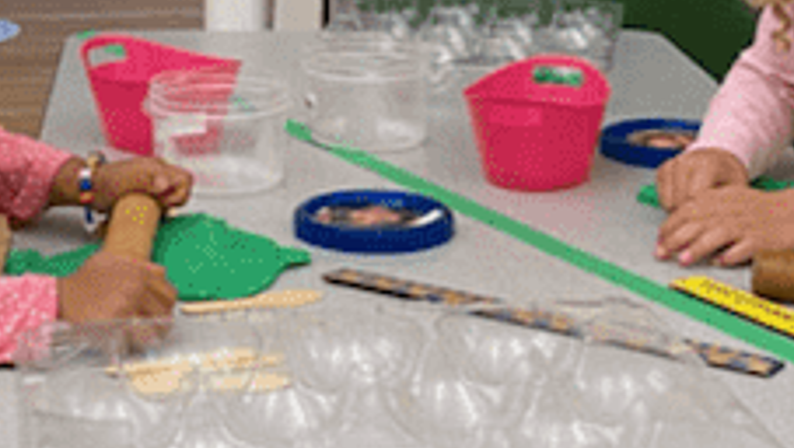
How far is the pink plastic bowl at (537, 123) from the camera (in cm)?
189.0
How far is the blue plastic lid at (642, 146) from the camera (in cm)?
203.9
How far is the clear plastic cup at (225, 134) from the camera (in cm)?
192.0
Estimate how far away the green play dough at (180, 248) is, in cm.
167.1
